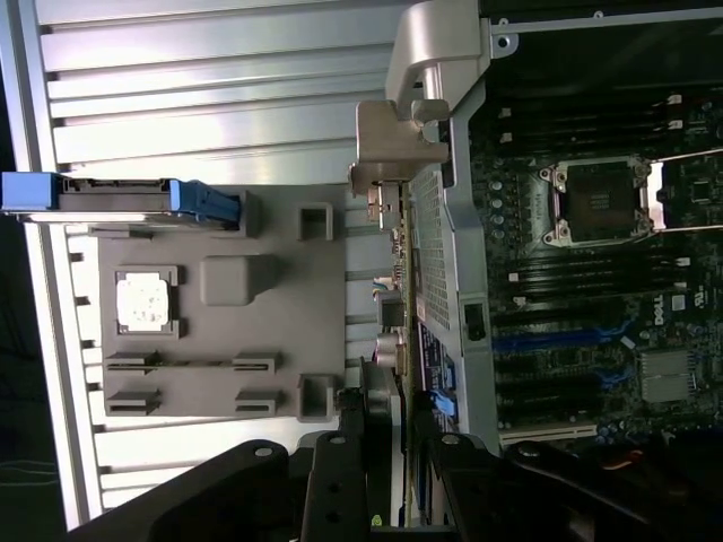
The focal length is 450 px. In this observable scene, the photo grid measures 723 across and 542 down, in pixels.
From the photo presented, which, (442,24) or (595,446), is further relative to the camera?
(595,446)

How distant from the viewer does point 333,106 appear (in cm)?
39.1

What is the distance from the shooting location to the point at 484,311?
0.776 ft

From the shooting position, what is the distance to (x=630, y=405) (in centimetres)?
39.5

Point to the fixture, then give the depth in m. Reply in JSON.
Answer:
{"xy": [215, 339], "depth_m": 0.397}

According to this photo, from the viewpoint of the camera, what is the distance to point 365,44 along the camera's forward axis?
387mm

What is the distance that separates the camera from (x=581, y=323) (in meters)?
0.388

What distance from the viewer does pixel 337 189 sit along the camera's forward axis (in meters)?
0.392

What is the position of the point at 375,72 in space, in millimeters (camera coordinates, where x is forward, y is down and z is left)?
(389, -179, -13)

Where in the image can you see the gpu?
[408, 271]

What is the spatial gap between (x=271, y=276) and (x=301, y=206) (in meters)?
0.067

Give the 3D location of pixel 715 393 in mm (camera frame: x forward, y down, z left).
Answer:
(396, 105, -320)

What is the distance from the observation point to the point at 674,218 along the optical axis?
1.261ft

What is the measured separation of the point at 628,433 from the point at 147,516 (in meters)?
0.436

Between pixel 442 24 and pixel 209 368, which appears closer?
pixel 442 24

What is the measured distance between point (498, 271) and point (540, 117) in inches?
5.30

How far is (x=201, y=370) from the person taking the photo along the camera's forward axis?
397 millimetres

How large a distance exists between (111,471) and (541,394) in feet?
1.323
